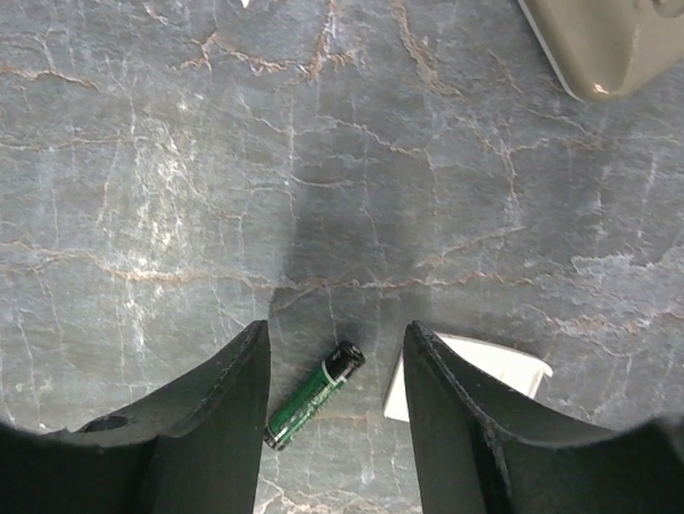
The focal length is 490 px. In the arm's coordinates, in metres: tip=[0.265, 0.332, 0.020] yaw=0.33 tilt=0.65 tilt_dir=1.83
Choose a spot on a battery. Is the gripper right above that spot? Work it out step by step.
Battery: at (326, 381)
Spot straight below the gripper: (335, 319)
Error right in the picture ~ -0.004 m
Error up in the picture ~ -0.021 m
Picture right, in the arm's axes = (cos(yaw), sin(yaw)) = (cos(0.33), sin(0.33)) = (0.946, 0.324)
Picture up, in the arm's axes = (-sin(yaw), cos(yaw)) = (-0.324, 0.946)
Move = error right * picture right + error up * picture up = -0.004 * (0.946, 0.324) + (-0.021) * (-0.324, 0.946) = (0.003, -0.021) m
Target = tip + move = (0.265, 0.332) + (0.003, -0.021) = (0.268, 0.311) m
Length of the move = sqrt(0.003**2 + (-0.021)**2) = 0.021 m
Lined up (within 0.02 m)? 0.021 >= 0.02, so no
